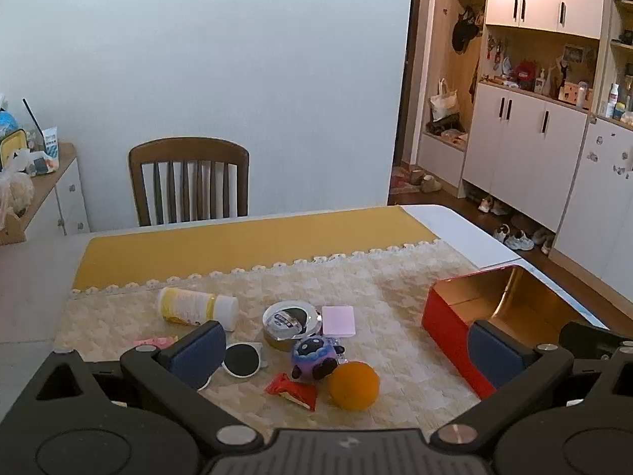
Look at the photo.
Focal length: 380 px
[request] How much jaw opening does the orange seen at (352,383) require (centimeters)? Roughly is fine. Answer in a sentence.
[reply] The estimated width of the orange seen at (352,383) is 5 centimeters.
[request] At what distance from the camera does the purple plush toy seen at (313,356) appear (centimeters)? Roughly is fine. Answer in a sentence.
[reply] The camera sees the purple plush toy seen at (313,356) at a depth of 39 centimeters.
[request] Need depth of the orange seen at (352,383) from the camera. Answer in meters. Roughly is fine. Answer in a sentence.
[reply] Looking through the camera, the orange seen at (352,383) is about 0.36 meters away.
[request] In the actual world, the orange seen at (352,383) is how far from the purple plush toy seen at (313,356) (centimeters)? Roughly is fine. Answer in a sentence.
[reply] The straight-line distance between the orange seen at (352,383) and the purple plush toy seen at (313,356) is 5 centimeters.
